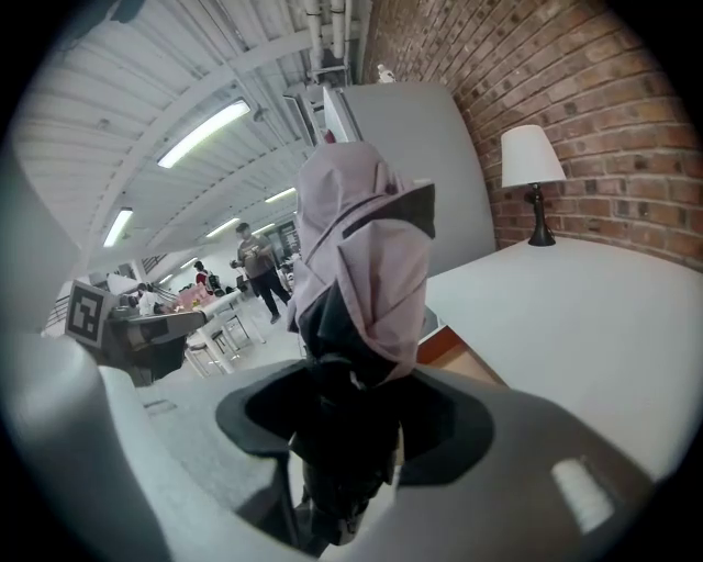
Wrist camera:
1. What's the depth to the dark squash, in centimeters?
Dark squash not visible.
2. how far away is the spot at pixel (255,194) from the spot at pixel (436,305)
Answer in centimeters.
Approx. 435.1 cm.
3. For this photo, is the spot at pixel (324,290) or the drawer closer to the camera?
The spot at pixel (324,290).
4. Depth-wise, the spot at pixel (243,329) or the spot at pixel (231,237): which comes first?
The spot at pixel (243,329).
